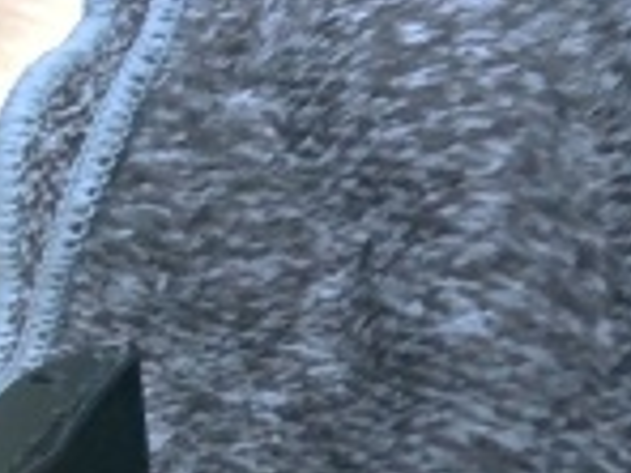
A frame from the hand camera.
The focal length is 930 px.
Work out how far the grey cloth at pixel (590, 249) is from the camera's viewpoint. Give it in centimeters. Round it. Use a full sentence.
From the lens, the grey cloth at pixel (590, 249) is about 11 centimeters away.
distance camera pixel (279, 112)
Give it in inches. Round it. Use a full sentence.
Pixel (279, 112) sits 5 inches from the camera.
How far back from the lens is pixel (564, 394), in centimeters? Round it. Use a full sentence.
In this image, the depth of pixel (564, 394) is roughly 10 centimeters.
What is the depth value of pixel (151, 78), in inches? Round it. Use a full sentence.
In camera coordinates, pixel (151, 78) has a depth of 6 inches.
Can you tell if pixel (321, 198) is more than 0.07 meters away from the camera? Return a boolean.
true
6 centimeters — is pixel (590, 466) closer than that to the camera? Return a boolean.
false
